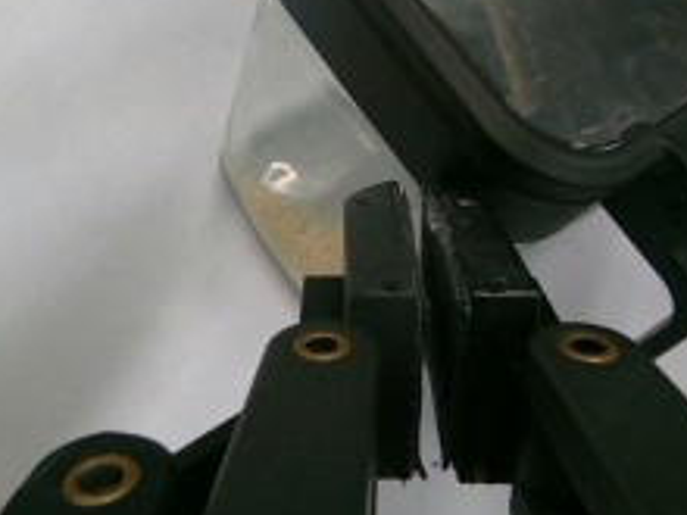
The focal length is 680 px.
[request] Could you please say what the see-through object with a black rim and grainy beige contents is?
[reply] It appears to be a clear plastic container with a black lid or rim.
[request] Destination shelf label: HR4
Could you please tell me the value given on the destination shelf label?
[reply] HR4
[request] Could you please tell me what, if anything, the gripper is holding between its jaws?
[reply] Nothing visible
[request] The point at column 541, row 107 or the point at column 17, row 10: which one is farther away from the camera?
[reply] the point at column 17, row 10
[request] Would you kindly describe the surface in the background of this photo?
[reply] A plain white surface
